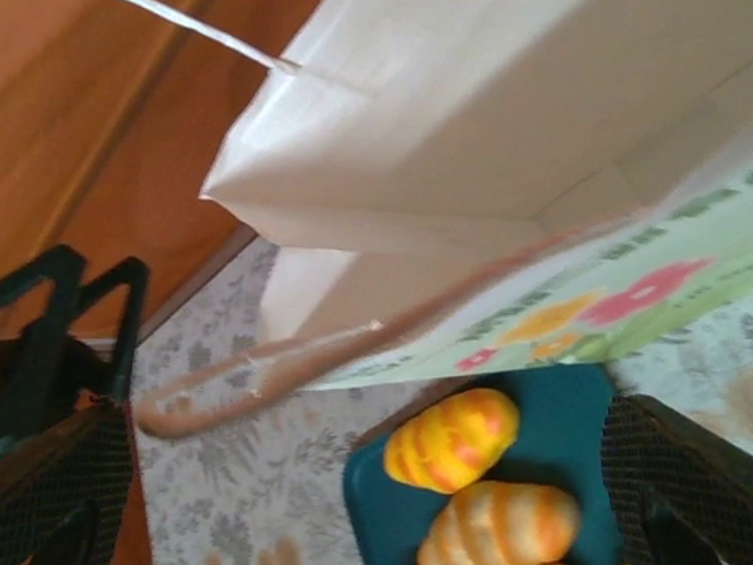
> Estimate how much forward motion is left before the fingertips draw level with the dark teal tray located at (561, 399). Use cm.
24.2 cm
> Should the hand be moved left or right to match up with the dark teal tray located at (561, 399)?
right
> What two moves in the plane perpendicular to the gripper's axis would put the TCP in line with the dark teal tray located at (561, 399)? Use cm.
13.3 cm to the right, 21.8 cm down
